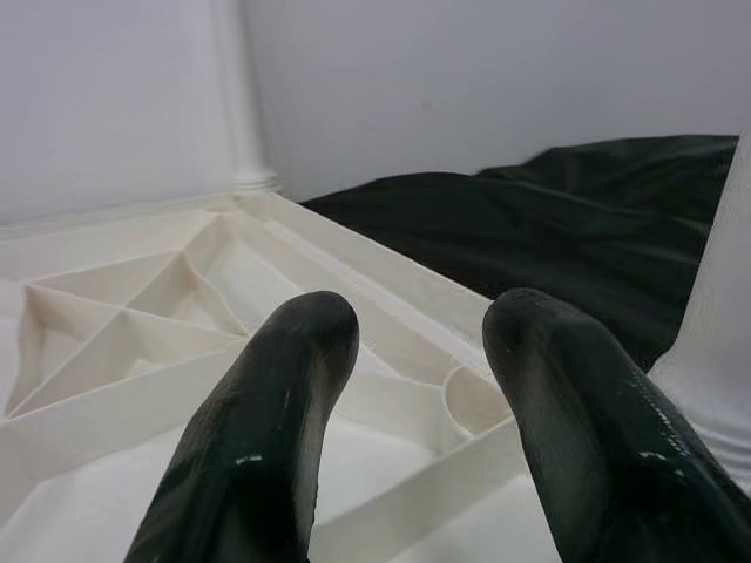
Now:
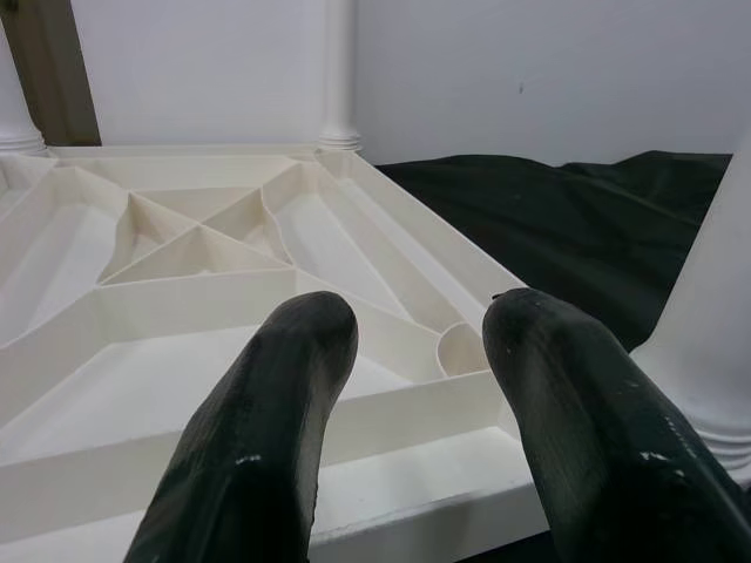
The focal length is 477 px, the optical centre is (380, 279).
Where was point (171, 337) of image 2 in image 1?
[118, 456]
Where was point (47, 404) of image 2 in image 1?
out of view
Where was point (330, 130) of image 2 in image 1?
[244, 174]
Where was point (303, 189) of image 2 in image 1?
[229, 243]
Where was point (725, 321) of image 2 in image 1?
out of view
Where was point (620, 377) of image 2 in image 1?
on the gripper
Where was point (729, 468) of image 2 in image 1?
out of view
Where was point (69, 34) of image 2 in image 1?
out of view
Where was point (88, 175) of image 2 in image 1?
out of view
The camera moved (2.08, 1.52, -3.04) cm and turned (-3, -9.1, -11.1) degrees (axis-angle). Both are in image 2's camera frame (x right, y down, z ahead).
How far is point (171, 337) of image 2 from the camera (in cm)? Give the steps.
Same point in image 1: (118, 456)
Lens distortion: small
Without the rotation = (118, 456) rotated by (3, 9.1, 11.1) degrees = (188, 375)
Shift in y = 375 - 337 = 38 px
Pixels from centre = 375 - 279 = 96 px
Depth = (focal length · move down - pixels from centre · move ahead) / shift = (477 · 1.52 - 96 · (-3.04)) / 38 = (725.04 - (-291.84)) / 38 = 1016.88 / 38 = 26.8 cm
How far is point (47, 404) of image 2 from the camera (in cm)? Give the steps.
Same point in image 1: out of view, so can't triangulate
Depth ≈ 20.8 cm
